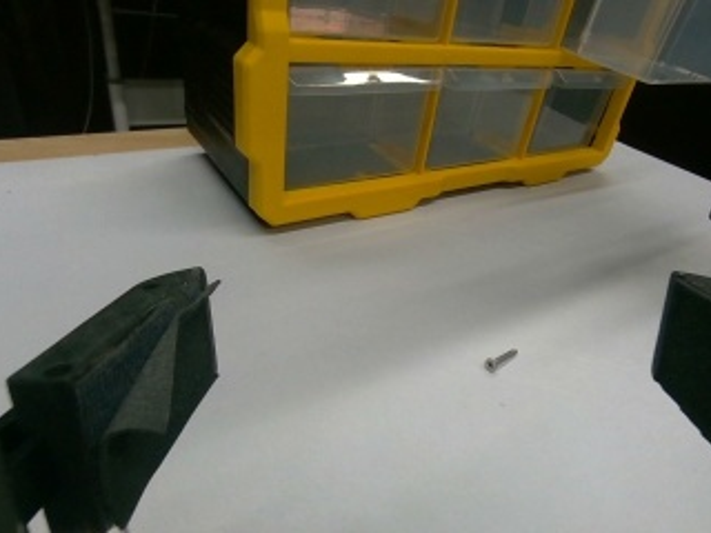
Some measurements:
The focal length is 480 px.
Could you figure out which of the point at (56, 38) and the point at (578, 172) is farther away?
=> point at (56, 38)
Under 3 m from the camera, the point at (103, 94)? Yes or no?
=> Yes.
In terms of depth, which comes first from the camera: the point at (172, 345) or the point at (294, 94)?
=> point at (172, 345)
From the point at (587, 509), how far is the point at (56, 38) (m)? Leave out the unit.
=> 1.621
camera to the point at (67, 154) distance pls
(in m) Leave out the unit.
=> 0.397
